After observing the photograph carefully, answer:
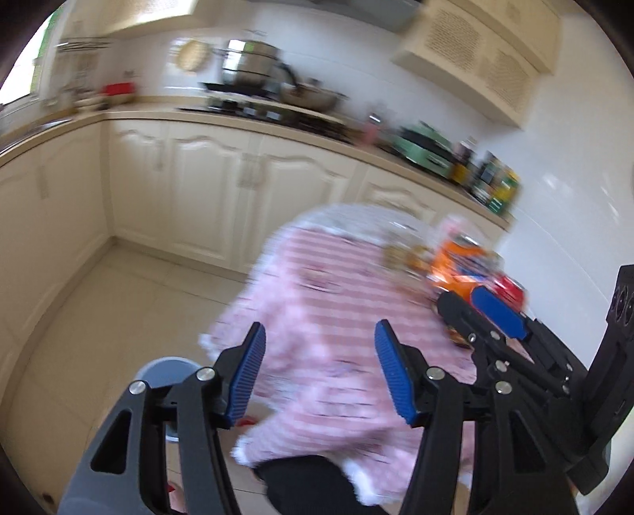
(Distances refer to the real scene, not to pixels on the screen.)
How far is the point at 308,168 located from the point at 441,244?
623 millimetres

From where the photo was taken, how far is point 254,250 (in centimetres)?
107.7

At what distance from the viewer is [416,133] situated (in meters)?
0.906

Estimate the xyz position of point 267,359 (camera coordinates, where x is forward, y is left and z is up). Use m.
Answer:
(0.333, 0.076, -0.138)

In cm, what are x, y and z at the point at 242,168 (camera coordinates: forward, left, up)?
(84.6, 29.3, 36.9)

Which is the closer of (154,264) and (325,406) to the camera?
(325,406)

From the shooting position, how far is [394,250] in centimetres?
40.5

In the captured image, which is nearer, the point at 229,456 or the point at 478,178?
the point at 229,456

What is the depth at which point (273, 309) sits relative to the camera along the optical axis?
0.968 ft

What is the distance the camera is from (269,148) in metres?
0.801

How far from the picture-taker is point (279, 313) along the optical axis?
0.945 feet

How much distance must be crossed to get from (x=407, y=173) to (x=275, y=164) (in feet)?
1.635

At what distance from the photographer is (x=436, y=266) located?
373 mm

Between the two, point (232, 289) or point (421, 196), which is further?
point (232, 289)

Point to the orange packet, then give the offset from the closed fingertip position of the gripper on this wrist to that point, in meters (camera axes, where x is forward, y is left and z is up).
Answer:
[460, 269], offset (0.207, -0.221, 0.027)

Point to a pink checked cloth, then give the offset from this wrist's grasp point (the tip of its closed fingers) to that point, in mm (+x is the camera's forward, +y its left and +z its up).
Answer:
[329,309], offset (140, -11, -15)

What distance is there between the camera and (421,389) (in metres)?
0.071

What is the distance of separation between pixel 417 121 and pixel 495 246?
0.827m

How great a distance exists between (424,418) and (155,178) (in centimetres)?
117.8
